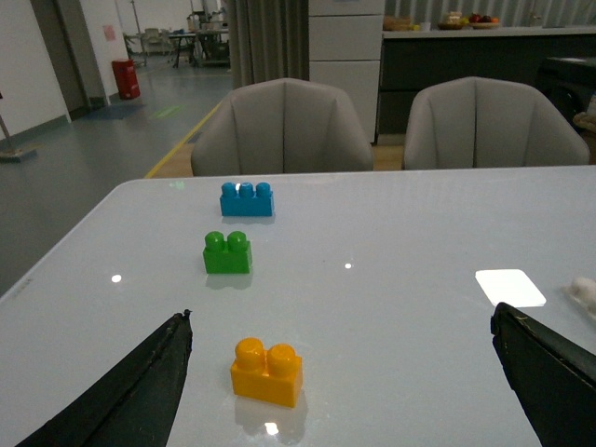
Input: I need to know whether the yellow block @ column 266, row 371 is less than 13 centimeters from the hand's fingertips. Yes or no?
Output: No
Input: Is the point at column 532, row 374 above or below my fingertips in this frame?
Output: Below
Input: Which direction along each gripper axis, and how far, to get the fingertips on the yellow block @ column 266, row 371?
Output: Left by 3.8 centimeters, down by 22.4 centimeters and forward by 16.1 centimeters
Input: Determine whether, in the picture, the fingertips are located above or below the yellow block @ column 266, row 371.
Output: Above
